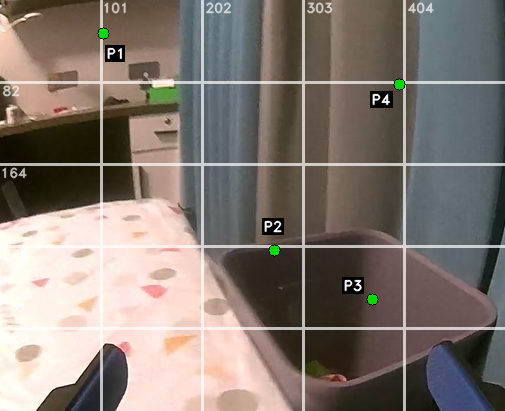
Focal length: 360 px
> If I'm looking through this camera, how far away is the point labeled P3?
477 mm
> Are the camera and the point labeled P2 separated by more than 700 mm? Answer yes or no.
No
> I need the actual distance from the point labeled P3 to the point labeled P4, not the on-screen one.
291 mm
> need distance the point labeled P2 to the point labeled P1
1866 mm
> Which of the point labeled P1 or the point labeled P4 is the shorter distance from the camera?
The point labeled P4
